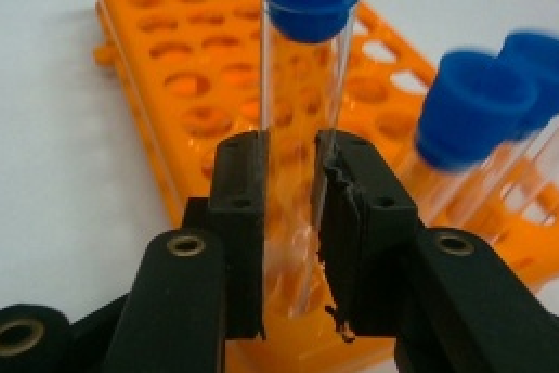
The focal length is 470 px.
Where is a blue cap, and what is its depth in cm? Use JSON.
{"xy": [482, 96], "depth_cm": 7.9}
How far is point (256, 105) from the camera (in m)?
0.18
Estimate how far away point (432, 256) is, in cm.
6.9
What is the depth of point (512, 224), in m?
0.15
